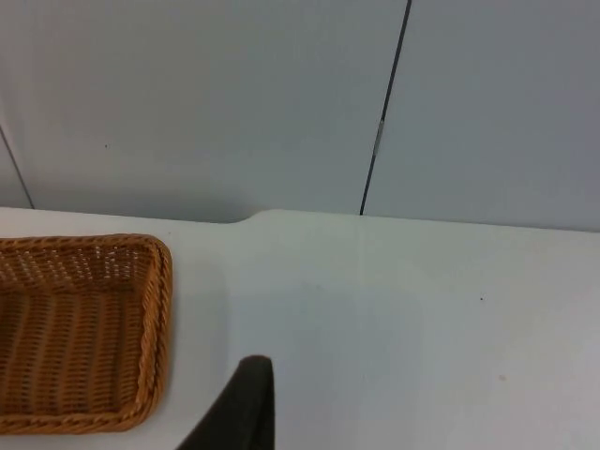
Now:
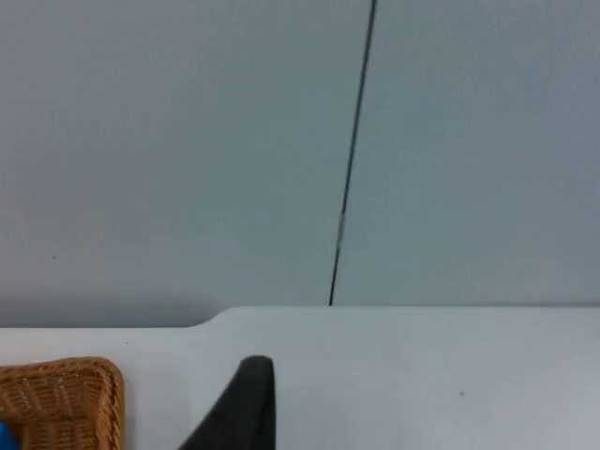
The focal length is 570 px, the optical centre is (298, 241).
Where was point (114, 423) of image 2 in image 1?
[163, 291]
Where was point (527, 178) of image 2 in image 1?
[567, 91]
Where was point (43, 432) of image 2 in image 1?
[94, 300]
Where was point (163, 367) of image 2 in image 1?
[203, 256]
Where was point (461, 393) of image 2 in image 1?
[480, 299]
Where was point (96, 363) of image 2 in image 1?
[146, 239]
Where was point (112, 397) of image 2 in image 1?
[161, 269]
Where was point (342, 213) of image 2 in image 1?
[383, 117]
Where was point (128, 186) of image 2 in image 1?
[183, 74]
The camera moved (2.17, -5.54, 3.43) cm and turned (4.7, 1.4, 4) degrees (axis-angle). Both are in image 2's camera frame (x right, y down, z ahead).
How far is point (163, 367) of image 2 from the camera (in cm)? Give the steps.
In image 1: (203, 256)
Lens distortion: small
With the camera's turn undone = (203, 256) rotated by (-4.7, -1.4, -4) degrees = (191, 310)
Parallax in y = 310 - 367 = -57 px
Pixels from centre = 310 - 241 = 69 px
Depth = (focal length · move down - pixels from centre · move ahead) / parallax = (570 · (-5.54) - 69 · 3.43) / (-57) = (-3157.8 - 236.67) / (-57) = -3394.47 / (-57) = 59.6 cm
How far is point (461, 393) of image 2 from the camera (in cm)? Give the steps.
In image 1: (480, 299)
Lens distortion: small
With the camera's turn undone = (480, 299) rotated by (-4.7, -1.4, -4) degrees = (472, 334)
Parallax in y = 334 - 393 = -59 px
Pixels from centre = 334 - 241 = 93 px
Depth = (focal length · move down - pixels from centre · move ahead) / parallax = (570 · (-5.54) - 93 · 3.43) / (-59) = (-3157.8 - 318.99) / (-59) = -3476.79 / (-59) = 58.9 cm
